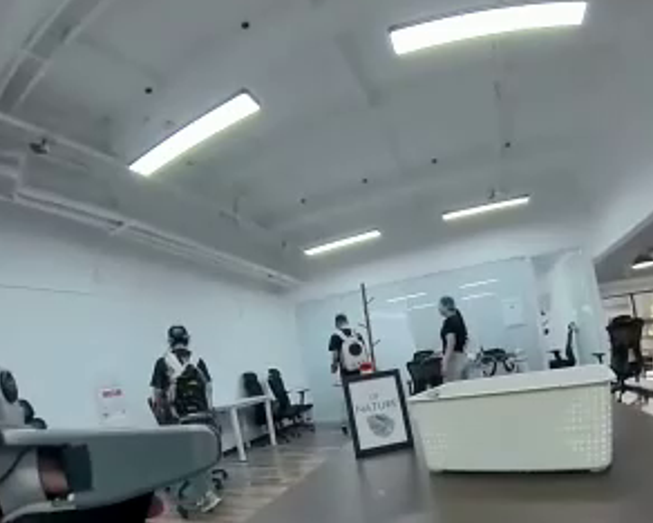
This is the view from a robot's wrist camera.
the basket @ (513, 416) or pixel (589, 376) in front ... the basket @ (513, 416)
pixel (392, 235) depth from viewpoint ... 6.2 m
pixel (296, 322) camera depth ... 6.5 m
measured depth of pixel (367, 273) ... 6.2 m
camera depth of pixel (86, 287) ... 3.3 m
sensor-to-pixel (446, 193) distance ... 5.6 m
